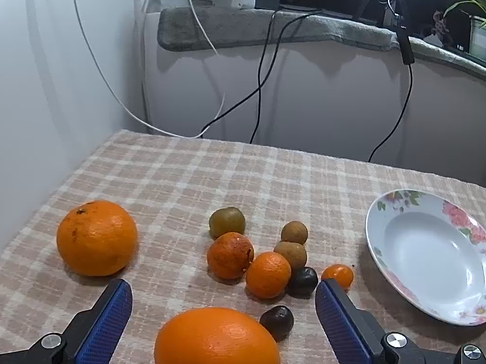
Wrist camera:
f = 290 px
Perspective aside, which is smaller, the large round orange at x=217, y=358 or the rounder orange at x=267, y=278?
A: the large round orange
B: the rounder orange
B

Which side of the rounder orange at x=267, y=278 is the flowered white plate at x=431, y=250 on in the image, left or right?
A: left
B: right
B

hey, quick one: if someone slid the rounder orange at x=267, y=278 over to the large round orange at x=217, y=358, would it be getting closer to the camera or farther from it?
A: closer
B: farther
A

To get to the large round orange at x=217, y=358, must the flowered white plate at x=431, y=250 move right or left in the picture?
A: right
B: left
B

